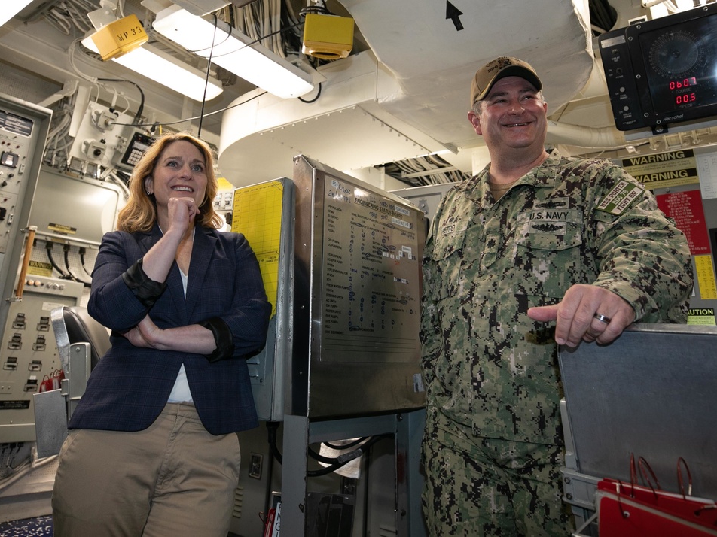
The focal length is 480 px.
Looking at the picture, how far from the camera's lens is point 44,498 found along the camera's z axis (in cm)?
396

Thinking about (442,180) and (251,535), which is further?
(442,180)

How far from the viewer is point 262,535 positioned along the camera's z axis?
248cm

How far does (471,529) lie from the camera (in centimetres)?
138

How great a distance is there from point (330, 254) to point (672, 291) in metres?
1.05

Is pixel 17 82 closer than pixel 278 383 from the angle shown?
No

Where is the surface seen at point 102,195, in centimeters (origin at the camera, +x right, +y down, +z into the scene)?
(-260, -74, 493)

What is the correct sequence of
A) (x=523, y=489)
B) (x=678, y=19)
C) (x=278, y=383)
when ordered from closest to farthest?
(x=523, y=489), (x=278, y=383), (x=678, y=19)

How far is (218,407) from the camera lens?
1465 millimetres

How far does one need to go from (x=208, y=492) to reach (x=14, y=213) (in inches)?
123

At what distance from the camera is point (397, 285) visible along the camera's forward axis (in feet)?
6.83

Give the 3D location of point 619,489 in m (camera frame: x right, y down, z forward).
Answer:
(0.37, 0.31, 0.68)

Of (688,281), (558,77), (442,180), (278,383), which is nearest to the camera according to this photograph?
(688,281)

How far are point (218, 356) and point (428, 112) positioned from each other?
2464 mm

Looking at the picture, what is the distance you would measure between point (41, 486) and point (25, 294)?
1.58 m

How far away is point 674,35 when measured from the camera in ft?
7.16

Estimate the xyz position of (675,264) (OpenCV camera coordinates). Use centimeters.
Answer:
(70, -1, 106)

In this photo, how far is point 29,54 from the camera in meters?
4.24

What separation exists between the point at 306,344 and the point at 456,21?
1.75m

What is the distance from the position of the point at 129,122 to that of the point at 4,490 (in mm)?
3350

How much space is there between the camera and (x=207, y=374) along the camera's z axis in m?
1.49

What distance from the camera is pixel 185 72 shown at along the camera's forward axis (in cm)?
353

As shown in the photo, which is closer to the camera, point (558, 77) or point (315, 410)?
point (315, 410)
